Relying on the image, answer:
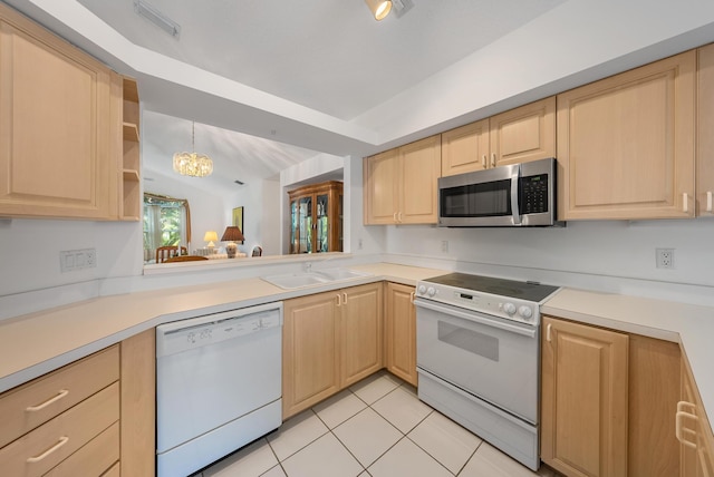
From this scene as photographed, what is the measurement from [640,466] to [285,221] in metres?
4.97

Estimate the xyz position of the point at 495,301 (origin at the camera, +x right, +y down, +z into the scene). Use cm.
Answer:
(78, 35, 142)

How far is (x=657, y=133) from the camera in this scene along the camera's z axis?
117 centimetres

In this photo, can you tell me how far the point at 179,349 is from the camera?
1175 mm

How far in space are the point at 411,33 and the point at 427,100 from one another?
1.68ft

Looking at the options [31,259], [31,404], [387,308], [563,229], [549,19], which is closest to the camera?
[31,404]

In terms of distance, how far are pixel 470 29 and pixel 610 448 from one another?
223cm

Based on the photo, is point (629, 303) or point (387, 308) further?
point (387, 308)

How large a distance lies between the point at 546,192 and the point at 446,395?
1408 mm

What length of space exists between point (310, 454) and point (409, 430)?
62 cm

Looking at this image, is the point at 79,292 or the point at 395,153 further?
the point at 395,153

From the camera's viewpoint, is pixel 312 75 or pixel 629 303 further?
pixel 312 75

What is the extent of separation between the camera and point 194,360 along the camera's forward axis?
4.05 feet

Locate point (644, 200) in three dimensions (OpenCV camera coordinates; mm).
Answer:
(1371, -184, 1209)

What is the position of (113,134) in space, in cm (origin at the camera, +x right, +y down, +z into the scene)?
(-113, -48, 117)

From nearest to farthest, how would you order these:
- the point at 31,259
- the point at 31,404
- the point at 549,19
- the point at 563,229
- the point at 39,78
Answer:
the point at 31,404 → the point at 39,78 → the point at 31,259 → the point at 549,19 → the point at 563,229

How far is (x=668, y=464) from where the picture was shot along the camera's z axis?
99cm

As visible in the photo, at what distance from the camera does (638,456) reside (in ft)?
3.45

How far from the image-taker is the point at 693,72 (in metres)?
1.08

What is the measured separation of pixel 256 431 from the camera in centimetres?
144

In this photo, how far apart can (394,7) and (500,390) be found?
2.13 metres

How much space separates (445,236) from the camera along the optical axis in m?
2.35

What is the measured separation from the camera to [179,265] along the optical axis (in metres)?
1.69
